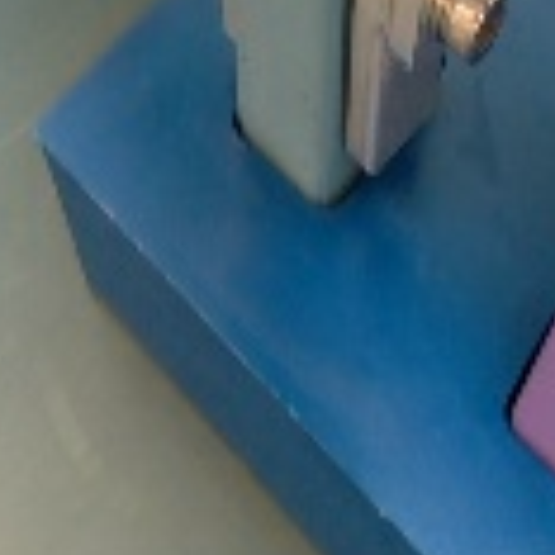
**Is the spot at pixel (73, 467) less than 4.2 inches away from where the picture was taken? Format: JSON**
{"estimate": false}

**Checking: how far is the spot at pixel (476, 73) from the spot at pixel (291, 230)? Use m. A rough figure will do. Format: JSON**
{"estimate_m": 0.05}

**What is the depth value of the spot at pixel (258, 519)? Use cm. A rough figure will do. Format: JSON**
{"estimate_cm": 18}

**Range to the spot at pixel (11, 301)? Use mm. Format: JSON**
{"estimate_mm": 198}

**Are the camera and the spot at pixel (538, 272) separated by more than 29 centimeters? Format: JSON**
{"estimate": false}

